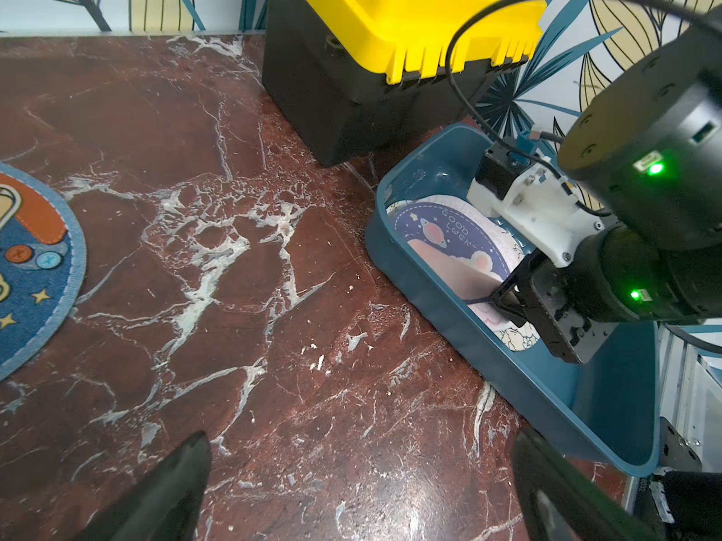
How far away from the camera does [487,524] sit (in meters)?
0.264

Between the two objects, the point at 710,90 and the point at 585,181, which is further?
the point at 585,181

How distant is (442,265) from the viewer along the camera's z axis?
353 mm

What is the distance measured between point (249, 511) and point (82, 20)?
0.481 m

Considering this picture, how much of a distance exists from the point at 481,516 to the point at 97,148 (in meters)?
0.453

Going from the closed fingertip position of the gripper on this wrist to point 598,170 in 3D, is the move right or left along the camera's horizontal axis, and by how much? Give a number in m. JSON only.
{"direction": "right", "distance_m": 0.103}

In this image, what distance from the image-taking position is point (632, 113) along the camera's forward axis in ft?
0.424

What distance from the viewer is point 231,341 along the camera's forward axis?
9.63 inches

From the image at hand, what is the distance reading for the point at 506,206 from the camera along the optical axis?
8.80 inches

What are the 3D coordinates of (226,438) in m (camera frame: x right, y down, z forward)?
(-0.096, 0.112, 0.216)

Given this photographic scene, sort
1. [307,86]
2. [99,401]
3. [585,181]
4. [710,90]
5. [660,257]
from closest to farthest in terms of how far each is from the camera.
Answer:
[710,90], [585,181], [660,257], [99,401], [307,86]

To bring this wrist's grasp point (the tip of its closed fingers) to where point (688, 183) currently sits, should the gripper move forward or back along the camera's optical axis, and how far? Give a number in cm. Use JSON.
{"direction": "forward", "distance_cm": 2.0}

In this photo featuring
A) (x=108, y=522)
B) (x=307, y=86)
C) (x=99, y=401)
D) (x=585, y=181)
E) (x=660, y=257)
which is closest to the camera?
(x=108, y=522)

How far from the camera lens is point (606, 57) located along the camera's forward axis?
0.457 m

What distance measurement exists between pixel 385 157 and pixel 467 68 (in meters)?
0.134

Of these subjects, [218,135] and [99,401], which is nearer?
[99,401]

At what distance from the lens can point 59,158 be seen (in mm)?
250

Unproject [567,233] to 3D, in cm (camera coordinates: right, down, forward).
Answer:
(14.9, -2.5, 21.9)

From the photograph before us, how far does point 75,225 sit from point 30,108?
0.119 m

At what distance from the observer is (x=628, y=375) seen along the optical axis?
1.152 feet

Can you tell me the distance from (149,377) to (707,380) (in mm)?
775

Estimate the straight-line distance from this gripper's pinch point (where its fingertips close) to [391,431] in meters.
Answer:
0.190

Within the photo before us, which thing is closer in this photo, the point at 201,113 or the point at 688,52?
the point at 688,52

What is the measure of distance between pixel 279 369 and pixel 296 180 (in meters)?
0.193

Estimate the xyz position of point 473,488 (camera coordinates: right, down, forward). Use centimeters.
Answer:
(10.1, 18.3, 27.3)

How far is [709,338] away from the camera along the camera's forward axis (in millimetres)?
513

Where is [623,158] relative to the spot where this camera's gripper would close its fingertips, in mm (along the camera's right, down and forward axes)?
(106, -92, 27)
